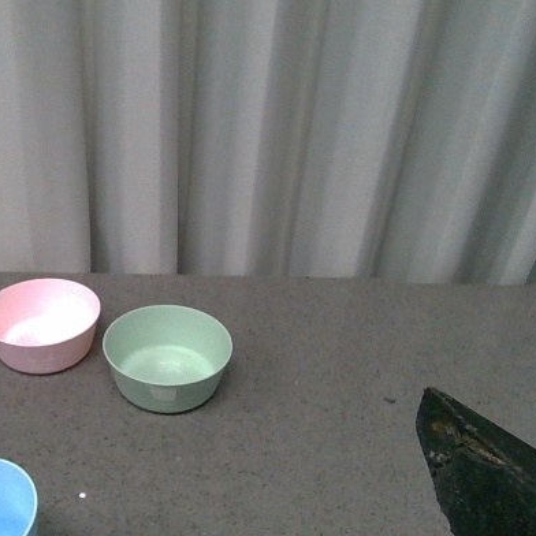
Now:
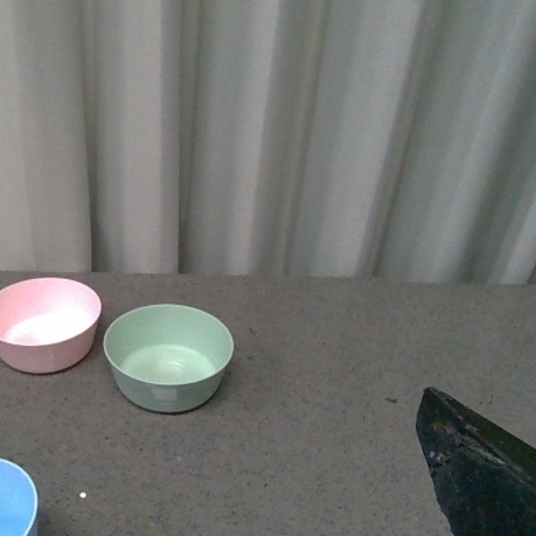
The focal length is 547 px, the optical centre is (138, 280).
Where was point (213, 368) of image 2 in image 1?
[212, 369]
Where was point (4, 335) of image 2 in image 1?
[4, 336]
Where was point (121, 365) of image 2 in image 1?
[120, 366]
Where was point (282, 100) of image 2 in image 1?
[280, 101]
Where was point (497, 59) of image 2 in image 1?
[494, 60]
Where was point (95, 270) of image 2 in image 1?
[94, 270]
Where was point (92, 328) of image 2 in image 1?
[91, 329]
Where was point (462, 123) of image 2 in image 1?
[460, 124]
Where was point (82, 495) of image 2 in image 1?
[82, 495]
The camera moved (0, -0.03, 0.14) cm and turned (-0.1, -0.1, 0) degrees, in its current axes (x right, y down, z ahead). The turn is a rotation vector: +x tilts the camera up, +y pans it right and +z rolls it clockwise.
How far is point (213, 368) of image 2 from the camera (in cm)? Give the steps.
In image 1: (212, 369)
Lens distortion: small
Corrected for the turn = (212, 369) rotated by (0.1, 0.1, 0) degrees = (213, 368)
Disparity in x = 213 - 213 = 0 px, too small to triangulate
Estimated depth ≈ 52.4 cm
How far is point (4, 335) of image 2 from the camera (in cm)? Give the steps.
In image 1: (4, 336)
Lens distortion: small
Corrected for the turn = (4, 336) rotated by (0.1, 0.1, 0) degrees = (5, 335)
Disparity in x = 5 - 4 = 1 px, too small to triangulate
Estimated depth ≈ 57.8 cm
